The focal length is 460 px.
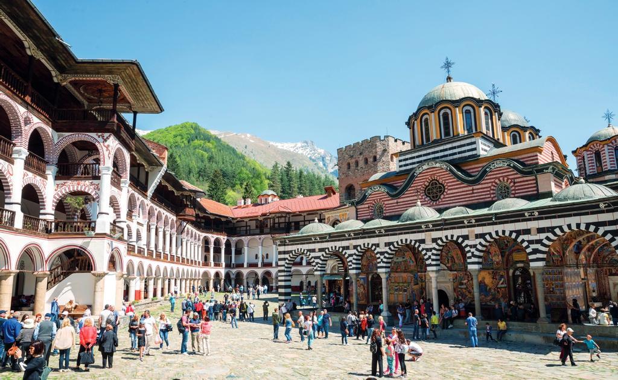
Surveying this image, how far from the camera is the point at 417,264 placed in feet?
77.4

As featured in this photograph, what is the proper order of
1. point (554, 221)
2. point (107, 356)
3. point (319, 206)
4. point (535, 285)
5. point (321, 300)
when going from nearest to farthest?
point (107, 356), point (554, 221), point (535, 285), point (321, 300), point (319, 206)

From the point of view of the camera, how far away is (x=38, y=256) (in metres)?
19.2

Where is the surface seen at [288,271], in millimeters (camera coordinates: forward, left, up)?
(26000, 1169, -4574)

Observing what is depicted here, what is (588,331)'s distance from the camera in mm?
15453

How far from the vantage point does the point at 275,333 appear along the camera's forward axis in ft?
56.1

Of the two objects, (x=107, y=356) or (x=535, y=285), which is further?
(x=535, y=285)

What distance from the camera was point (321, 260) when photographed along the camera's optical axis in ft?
80.7

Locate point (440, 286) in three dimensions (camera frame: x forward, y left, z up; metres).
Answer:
(22.73, -6.44, -4.74)

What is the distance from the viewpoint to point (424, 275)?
926 inches

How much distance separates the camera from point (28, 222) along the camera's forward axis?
1867cm

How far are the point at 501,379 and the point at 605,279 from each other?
1478 centimetres

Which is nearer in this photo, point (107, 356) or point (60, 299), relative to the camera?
point (107, 356)

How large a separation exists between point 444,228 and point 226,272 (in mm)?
38268

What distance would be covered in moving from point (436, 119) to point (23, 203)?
868 inches

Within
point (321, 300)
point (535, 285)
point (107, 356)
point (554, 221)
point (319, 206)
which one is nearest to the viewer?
point (107, 356)

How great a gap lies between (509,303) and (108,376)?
16565 millimetres

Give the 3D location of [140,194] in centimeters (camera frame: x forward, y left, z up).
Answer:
(2992, 1090, -31)

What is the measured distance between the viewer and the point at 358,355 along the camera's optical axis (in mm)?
13977

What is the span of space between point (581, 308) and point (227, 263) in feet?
135

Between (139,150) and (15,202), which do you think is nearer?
(15,202)

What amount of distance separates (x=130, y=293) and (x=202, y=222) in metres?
21.7

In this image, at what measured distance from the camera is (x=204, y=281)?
171 feet
